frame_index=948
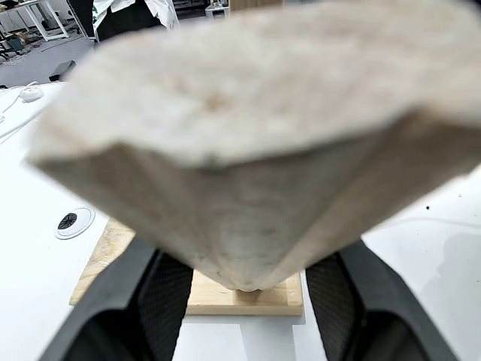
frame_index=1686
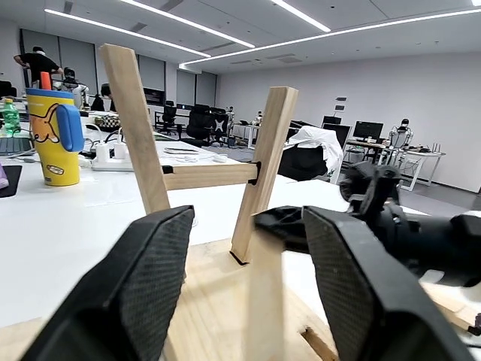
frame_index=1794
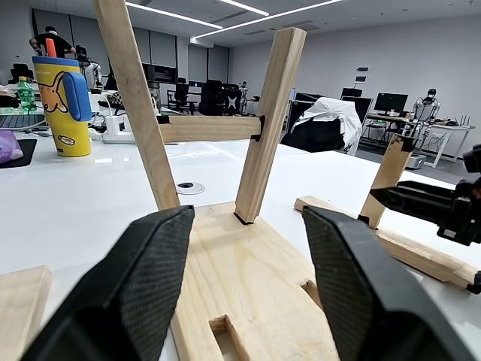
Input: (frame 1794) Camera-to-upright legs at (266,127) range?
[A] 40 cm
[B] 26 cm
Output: [B]
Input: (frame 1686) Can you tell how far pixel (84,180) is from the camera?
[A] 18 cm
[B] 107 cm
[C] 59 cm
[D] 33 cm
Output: [C]
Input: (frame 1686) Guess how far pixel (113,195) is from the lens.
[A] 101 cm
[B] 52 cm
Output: [B]
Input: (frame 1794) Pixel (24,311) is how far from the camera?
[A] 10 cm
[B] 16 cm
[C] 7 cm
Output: [B]
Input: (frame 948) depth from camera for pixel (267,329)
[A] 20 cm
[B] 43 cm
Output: [A]
